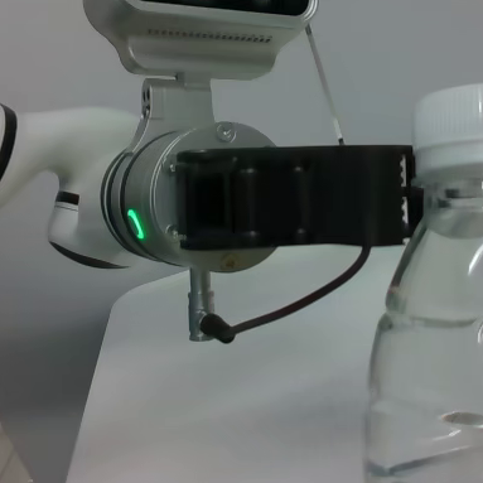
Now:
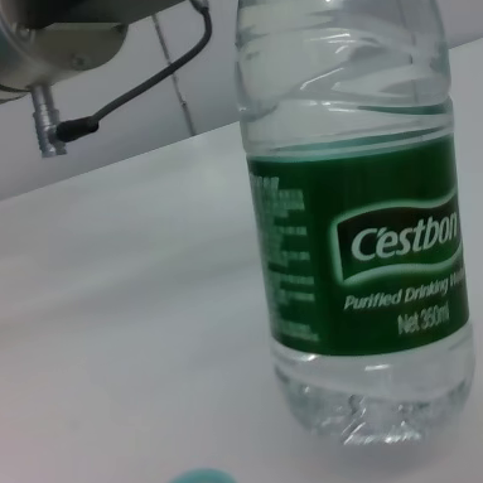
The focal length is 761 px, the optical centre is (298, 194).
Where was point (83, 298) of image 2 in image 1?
[260, 395]
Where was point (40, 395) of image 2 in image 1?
out of view
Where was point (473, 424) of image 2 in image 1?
out of view
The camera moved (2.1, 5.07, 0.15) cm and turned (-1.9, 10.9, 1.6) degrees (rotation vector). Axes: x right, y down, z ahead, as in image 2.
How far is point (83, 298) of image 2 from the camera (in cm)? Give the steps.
Same point in image 1: (260, 395)
Lens distortion: small
With the camera's turn undone = (260, 395) rotated by (1.9, -10.9, -1.6) degrees = (118, 376)
Shift in y = 376 - 298 = 78 px
Pixels from centre = 376 - 194 = 182 px
Depth = (focal length · move down - pixels from centre · move ahead) / shift = (761 · 5.07 - 182 · 0.15) / 78 = (3858.27 - 27.3) / 78 = 3830.97 / 78 = 49.1 cm
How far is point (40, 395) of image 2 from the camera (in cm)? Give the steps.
Same point in image 1: out of view, so can't triangulate
Depth by eye ≈ 41.0 cm
